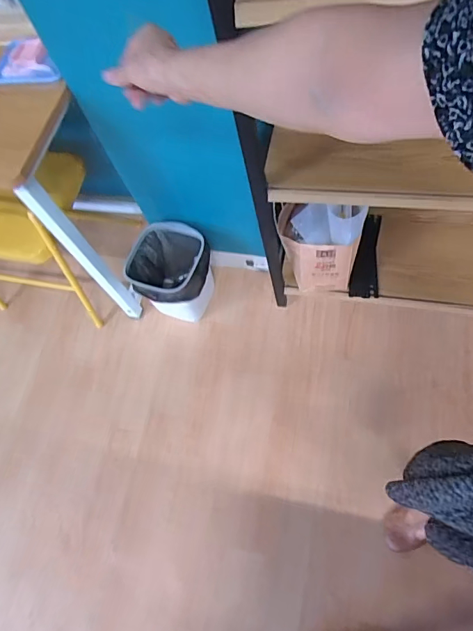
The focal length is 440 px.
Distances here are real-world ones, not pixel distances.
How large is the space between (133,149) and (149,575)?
115.8 cm

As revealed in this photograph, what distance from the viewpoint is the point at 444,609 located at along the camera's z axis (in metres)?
1.074

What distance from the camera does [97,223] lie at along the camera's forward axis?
1.657m

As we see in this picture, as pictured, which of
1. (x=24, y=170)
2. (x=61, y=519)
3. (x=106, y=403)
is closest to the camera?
(x=24, y=170)

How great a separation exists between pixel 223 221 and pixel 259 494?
2.660 ft

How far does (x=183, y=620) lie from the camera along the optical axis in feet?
3.790

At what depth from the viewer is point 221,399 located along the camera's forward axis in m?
1.316

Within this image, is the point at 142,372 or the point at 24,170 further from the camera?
the point at 142,372

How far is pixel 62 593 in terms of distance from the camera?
3.943 ft

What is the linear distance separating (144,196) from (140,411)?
689 millimetres

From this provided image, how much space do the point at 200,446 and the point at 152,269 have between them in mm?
576

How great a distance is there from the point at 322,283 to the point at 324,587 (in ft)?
2.703

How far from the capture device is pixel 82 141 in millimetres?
1500

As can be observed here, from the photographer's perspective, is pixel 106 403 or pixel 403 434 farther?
pixel 106 403

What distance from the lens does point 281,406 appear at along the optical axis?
1287mm

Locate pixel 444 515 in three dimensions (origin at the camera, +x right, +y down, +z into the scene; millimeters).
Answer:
(286, 276, 603)

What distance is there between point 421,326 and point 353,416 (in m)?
0.348

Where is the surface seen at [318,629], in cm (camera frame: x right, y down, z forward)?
(20.7, 78.8, 109.6)

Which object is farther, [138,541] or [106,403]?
[106,403]

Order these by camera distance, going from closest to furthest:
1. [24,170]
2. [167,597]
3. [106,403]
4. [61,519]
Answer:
[24,170] < [167,597] < [61,519] < [106,403]

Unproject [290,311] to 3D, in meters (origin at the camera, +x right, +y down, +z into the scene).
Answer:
(0.178, -0.013, 1.443)

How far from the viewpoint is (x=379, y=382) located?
1331 mm

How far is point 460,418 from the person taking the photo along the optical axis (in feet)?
4.172
